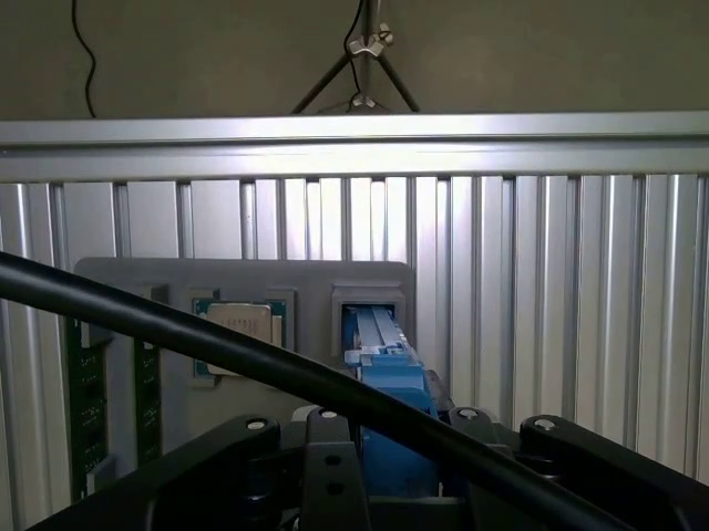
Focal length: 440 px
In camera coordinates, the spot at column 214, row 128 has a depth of 26.5 cm.
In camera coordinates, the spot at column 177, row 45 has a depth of 109.5 cm.
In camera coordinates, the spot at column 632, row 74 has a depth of 110.3 cm.
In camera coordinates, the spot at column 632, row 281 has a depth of 27.3 cm.
